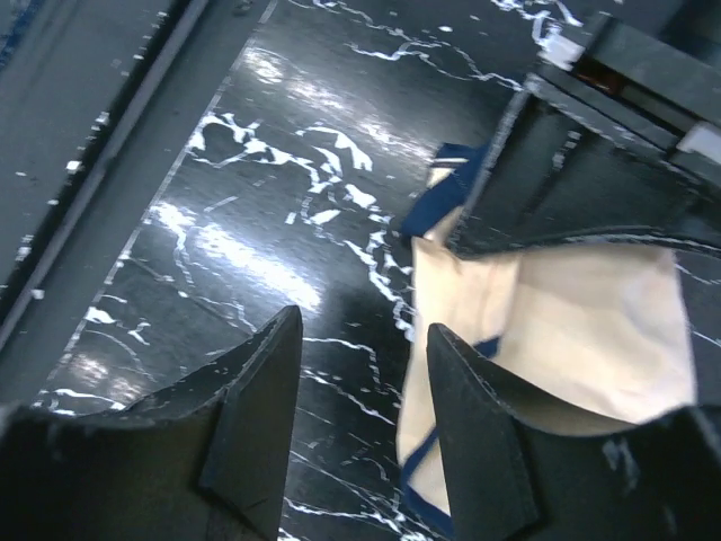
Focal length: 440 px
Checking: how far is point (397, 325) from my camera right now in inches? Digits only.
8.5
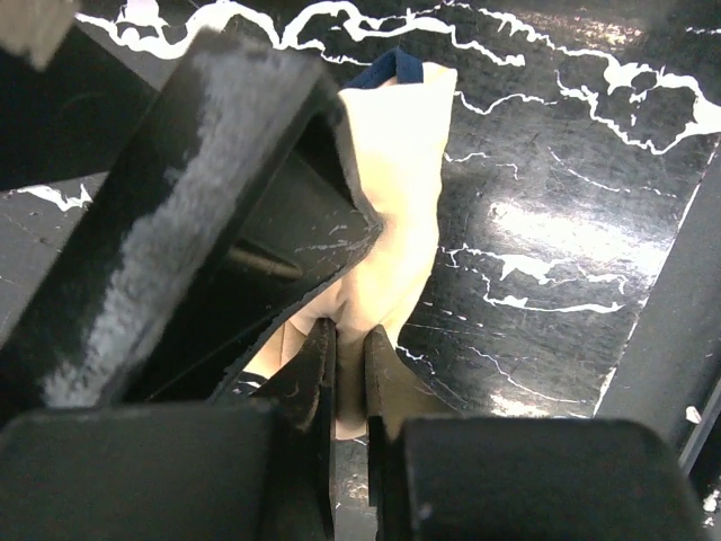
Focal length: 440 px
Checking: how far is point (471, 269) from my camera right now in inches? Digits only.
5.9
